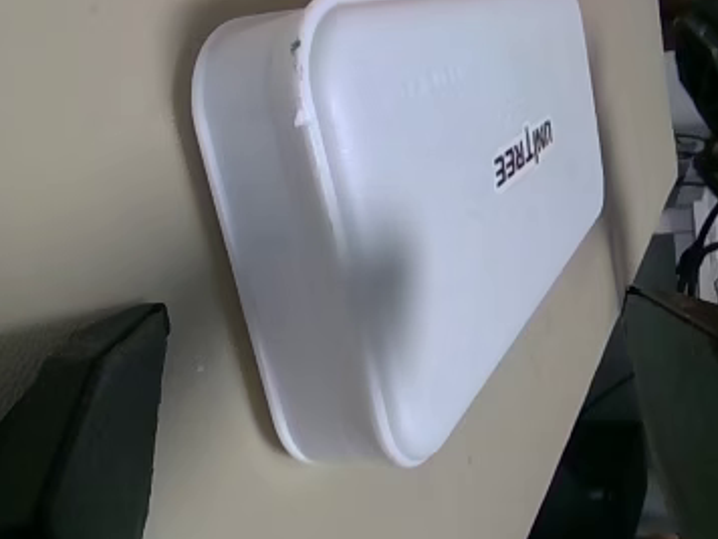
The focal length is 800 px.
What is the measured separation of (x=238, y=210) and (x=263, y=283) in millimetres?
14

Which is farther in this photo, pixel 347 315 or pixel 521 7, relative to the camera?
pixel 521 7

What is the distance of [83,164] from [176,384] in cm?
4.2

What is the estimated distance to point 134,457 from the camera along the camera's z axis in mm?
106

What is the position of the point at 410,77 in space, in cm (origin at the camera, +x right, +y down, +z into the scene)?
(1.0, -3.6, 15.4)

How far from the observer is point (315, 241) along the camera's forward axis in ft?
0.44

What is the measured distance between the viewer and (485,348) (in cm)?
18.7

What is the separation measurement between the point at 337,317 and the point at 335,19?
0.163 ft

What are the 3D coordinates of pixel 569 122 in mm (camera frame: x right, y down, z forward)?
(71, -50, 273)

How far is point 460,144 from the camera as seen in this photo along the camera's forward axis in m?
0.18

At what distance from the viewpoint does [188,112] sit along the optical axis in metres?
0.14

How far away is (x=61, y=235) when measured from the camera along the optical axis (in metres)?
0.12

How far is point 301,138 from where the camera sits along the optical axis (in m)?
0.13

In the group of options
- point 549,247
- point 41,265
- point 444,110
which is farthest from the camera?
point 549,247

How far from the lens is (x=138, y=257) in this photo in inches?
5.18

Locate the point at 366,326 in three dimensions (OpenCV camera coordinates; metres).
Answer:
(0.001, 0.010, 0.138)

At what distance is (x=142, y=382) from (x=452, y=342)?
0.08 meters

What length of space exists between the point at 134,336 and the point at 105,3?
0.06 metres

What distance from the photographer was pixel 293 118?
0.420 ft

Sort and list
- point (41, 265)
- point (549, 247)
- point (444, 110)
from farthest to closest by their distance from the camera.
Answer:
1. point (549, 247)
2. point (444, 110)
3. point (41, 265)

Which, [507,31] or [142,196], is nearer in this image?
[142,196]

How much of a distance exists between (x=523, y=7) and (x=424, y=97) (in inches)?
3.38

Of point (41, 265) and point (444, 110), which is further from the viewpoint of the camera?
point (444, 110)
